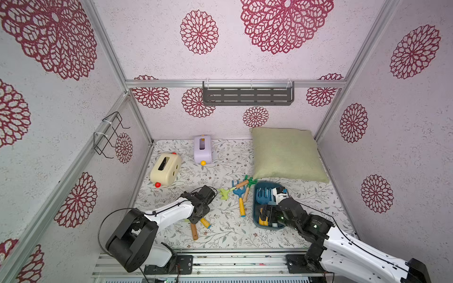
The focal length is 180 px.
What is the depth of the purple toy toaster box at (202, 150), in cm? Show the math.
Edges: (193, 150), (211, 150)
Real size ≈ 11.0 cm
Apparent size = 211 - 193 = 18 px
Depth = focal length × real size / apparent size = 180 × 11.0 / 18 = 110.0 cm
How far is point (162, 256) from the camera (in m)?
0.60
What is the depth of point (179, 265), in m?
0.75
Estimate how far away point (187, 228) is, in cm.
85.6
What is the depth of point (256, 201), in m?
0.92
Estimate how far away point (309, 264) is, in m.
0.66
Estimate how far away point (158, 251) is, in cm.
56.2
